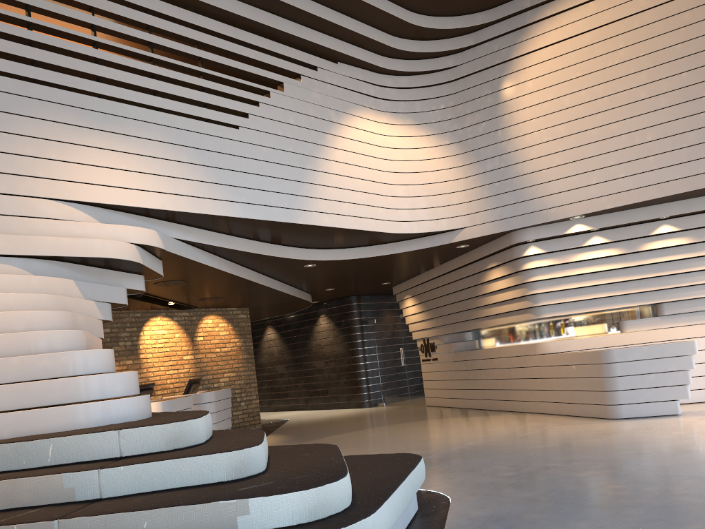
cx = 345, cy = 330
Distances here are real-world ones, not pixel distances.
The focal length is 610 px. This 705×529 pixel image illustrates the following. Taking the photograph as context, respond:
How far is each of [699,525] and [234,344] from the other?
10108 mm

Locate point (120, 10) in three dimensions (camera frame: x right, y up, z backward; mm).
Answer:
(-2268, 3214, -6109)

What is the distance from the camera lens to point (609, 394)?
7864mm

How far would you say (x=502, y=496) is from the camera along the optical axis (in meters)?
4.57

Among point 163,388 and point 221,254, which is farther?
point 163,388

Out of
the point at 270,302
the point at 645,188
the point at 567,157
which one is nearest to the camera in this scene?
the point at 645,188

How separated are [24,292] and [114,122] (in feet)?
6.48

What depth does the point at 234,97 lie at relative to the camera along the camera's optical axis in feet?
23.1

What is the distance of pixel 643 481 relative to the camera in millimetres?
4507

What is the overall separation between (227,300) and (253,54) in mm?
4986

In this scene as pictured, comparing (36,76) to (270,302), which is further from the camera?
(270,302)

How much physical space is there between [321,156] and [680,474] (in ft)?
17.9

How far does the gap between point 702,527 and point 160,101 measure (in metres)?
5.95

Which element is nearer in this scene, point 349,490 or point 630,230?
point 349,490

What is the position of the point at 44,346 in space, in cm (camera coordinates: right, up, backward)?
(-214, -12, -432)

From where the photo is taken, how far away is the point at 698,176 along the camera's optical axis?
7270 millimetres

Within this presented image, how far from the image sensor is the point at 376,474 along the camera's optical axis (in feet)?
13.3

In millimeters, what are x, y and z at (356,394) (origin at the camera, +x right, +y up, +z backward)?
(276, -1536, -14549)

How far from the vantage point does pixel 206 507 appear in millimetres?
2933

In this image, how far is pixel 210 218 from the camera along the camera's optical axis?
671 centimetres

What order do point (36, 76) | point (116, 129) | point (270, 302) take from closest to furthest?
point (36, 76), point (116, 129), point (270, 302)

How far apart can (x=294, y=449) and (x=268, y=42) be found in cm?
535

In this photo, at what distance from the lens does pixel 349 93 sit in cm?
836
